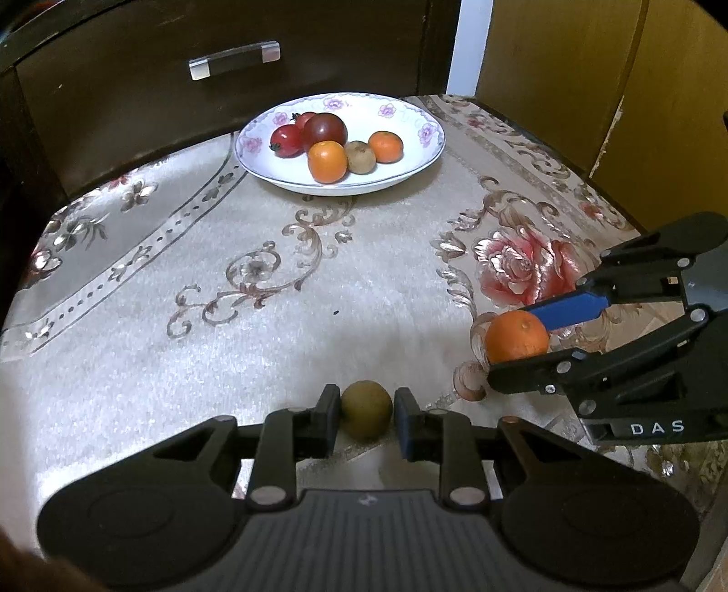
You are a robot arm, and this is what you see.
| the small brownish-green kiwi at column 366, row 409 depth (millimetres) | 139 |
| metal handle pixel | column 235, row 60 |
| pixel of the white floral plate | column 410, row 114 |
| the spot at pixel column 341, row 413 or the yellow-brown panel at column 569, row 68 in front | spot at pixel column 341, row 413 |
